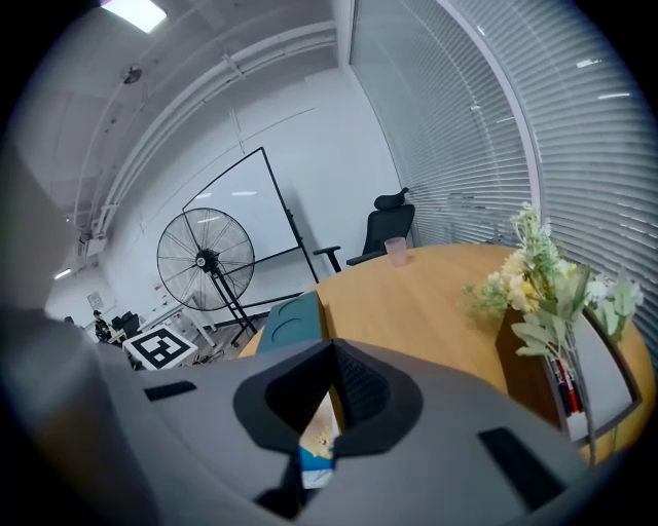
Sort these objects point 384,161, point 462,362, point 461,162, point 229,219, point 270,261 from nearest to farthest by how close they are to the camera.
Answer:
1. point 462,362
2. point 461,162
3. point 229,219
4. point 384,161
5. point 270,261

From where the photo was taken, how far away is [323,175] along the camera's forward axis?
1.38m

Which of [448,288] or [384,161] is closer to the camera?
[448,288]

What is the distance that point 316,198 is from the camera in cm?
146.0

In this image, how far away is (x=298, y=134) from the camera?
1257mm

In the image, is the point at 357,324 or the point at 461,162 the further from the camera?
the point at 461,162

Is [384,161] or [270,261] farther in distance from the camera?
[270,261]

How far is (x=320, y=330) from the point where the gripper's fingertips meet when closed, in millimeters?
199

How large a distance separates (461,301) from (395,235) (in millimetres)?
838

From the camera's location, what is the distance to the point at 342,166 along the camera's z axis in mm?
1327

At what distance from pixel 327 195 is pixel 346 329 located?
136.1 centimetres

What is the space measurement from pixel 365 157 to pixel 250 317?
2.39 metres

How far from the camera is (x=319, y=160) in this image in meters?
1.33

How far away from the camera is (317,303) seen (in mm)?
386

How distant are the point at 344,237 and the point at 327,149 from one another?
0.89m

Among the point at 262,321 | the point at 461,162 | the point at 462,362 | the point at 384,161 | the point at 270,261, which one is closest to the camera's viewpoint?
the point at 462,362

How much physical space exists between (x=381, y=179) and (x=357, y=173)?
238 mm

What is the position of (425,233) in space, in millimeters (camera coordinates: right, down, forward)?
(726, -239, 1096)

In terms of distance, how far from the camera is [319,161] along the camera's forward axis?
1.34 metres

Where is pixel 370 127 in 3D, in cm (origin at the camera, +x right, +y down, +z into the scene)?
(36.0, -127.1, 115.0)

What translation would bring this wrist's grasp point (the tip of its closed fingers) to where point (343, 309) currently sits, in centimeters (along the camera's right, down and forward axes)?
(4.1, 7.8, 33.0)

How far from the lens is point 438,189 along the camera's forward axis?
755 mm

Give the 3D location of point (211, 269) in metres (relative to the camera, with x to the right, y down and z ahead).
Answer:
(-0.919, 0.041, 1.012)

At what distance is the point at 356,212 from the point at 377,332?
1324 millimetres

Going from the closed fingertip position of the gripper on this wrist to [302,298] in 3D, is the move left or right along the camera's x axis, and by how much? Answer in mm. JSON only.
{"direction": "left", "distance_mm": 77}

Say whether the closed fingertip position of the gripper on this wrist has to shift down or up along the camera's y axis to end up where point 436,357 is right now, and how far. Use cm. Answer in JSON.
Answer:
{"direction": "down", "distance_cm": 10.5}

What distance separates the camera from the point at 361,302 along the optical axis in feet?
1.44
